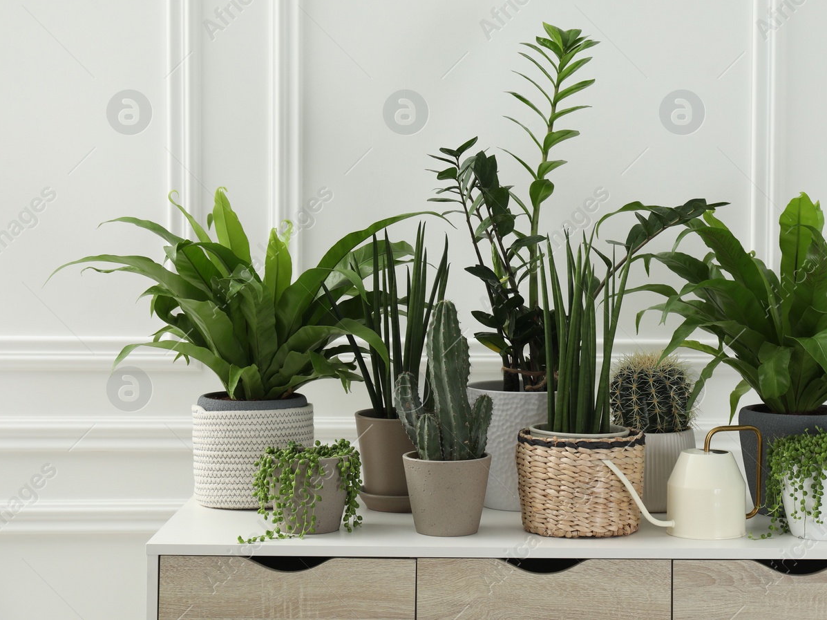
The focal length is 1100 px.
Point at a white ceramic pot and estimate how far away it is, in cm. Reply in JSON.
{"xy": [506, 437], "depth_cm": 168.1}
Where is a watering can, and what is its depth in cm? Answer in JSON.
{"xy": [705, 492], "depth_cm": 154.0}
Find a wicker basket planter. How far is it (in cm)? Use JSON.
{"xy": [579, 483], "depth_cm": 153.3}
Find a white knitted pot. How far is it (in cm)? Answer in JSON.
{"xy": [242, 443], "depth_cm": 165.3}
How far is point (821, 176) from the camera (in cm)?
205.8
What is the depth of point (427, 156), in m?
2.051
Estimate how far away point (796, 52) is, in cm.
206.0
